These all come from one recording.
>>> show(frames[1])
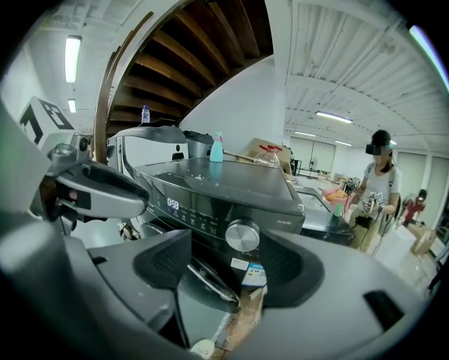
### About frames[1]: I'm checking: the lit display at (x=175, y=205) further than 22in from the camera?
No.

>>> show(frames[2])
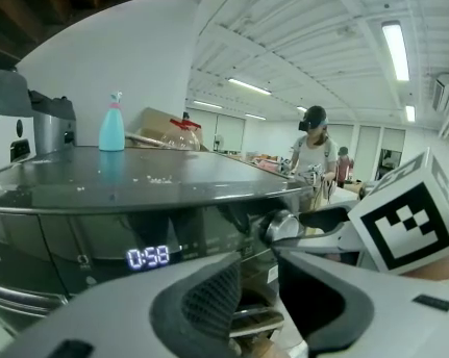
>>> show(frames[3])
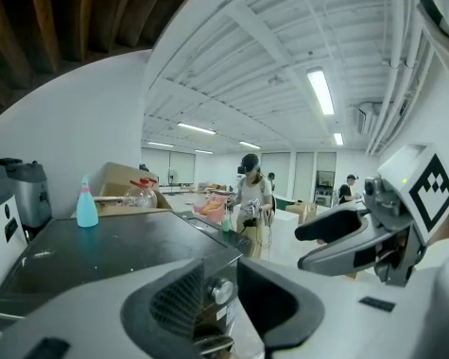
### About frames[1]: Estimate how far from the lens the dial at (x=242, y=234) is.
6.8in.

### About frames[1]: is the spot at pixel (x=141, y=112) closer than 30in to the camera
No.

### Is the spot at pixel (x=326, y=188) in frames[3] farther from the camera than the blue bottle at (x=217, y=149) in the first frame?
Yes.

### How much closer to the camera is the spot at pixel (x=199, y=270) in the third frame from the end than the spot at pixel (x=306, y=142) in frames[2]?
39.7in.

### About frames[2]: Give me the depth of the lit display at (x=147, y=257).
5.7in.

